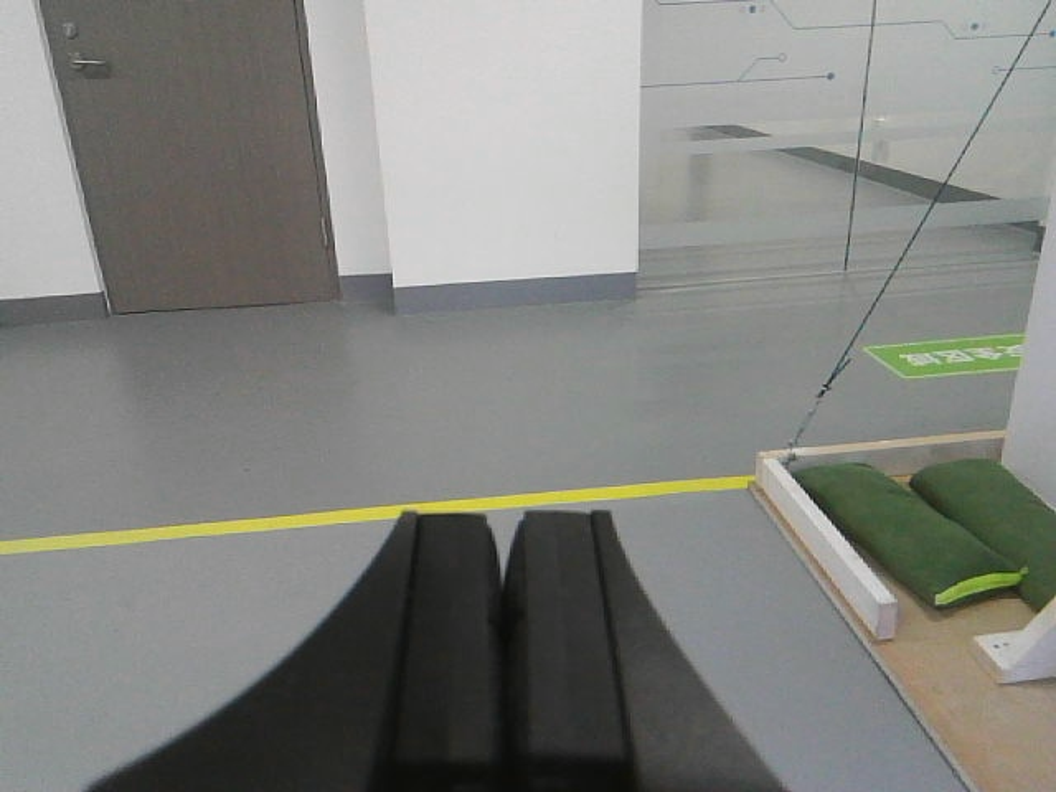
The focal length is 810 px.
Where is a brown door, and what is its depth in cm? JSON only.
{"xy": [188, 155], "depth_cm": 309.9}
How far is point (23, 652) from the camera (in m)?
1.457
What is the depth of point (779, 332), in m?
2.753
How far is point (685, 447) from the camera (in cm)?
204.3
